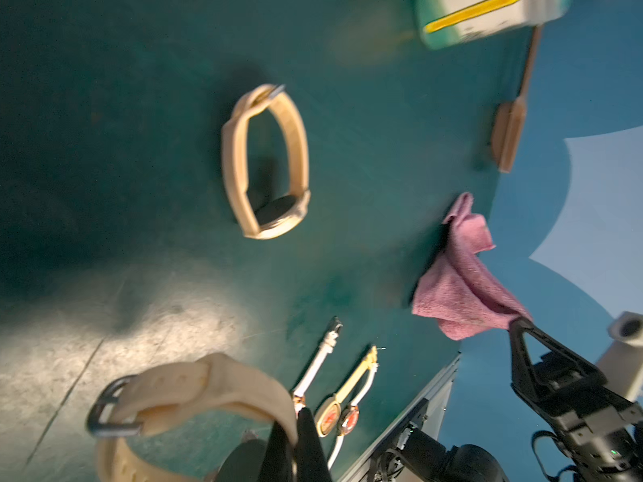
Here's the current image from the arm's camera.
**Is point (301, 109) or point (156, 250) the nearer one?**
Point (156, 250) sits closer.

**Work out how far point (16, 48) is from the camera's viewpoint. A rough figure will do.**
Roughly 8 centimetres.

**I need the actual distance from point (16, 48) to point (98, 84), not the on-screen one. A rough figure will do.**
Somewhere around 2 centimetres.

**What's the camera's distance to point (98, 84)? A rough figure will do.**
Roughly 10 centimetres.

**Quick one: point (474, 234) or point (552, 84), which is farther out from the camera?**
My answer is point (552, 84).

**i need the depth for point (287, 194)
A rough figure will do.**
I'd say 16 centimetres.

